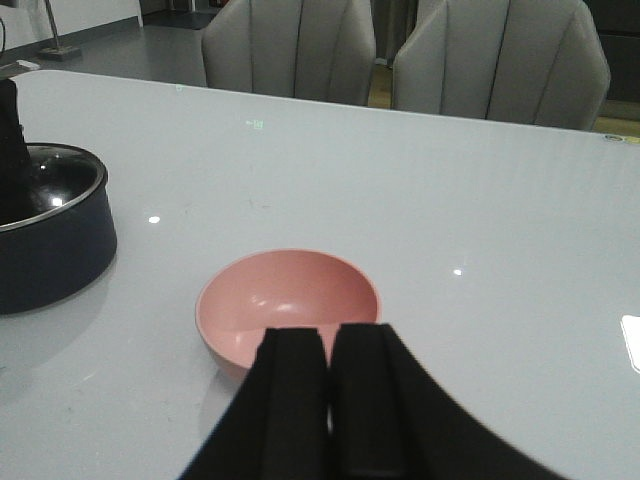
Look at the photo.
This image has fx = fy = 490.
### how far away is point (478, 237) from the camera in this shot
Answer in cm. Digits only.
53.7

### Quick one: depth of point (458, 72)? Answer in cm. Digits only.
120.2

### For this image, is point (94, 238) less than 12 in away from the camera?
Nope

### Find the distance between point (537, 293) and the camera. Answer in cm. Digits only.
46.1

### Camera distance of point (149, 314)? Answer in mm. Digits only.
427

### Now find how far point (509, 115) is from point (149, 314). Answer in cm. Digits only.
104.3

